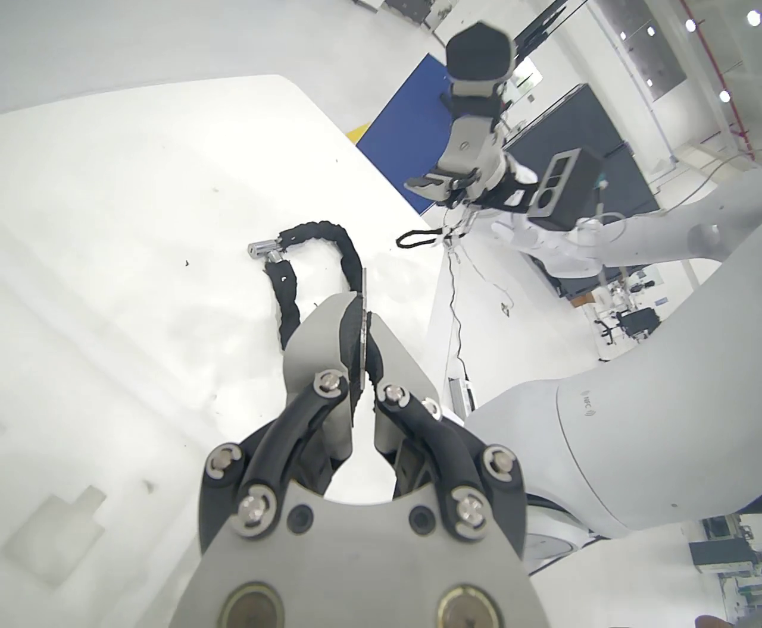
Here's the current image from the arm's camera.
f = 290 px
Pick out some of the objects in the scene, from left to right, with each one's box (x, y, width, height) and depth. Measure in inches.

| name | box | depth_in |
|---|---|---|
| blue panel | [357, 55, 94, 158] | 43.3 |
| black partition panel | [508, 84, 150, 214] | 118.6 |

